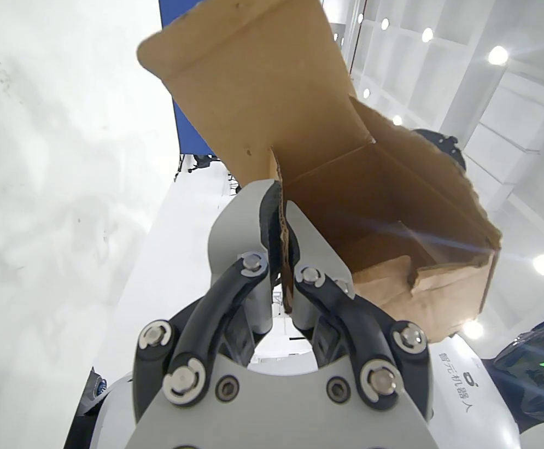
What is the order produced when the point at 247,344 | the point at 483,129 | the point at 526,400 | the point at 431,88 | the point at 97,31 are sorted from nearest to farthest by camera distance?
the point at 247,344 < the point at 97,31 < the point at 526,400 < the point at 483,129 < the point at 431,88

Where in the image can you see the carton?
[368, 196]

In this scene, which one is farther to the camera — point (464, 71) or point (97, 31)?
point (464, 71)

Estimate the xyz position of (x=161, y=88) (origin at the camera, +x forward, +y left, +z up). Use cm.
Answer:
(47.8, 20.9, 25.6)

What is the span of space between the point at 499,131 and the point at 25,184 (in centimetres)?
504.1

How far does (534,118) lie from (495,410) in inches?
176.05

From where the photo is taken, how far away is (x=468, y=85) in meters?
3.84

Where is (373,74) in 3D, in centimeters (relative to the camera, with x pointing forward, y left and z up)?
(611.2, -251.9, 373.0)

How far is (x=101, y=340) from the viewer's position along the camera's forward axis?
1.062 feet

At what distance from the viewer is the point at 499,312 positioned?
3.96m

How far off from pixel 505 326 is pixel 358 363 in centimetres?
549.2

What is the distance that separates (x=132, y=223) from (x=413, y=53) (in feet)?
21.05

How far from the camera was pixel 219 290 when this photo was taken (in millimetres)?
83

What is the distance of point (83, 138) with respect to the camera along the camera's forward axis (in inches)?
10.54

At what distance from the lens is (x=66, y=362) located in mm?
257

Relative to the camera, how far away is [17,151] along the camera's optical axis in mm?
189

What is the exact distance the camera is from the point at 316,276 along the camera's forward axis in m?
0.09

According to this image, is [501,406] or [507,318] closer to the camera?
[501,406]
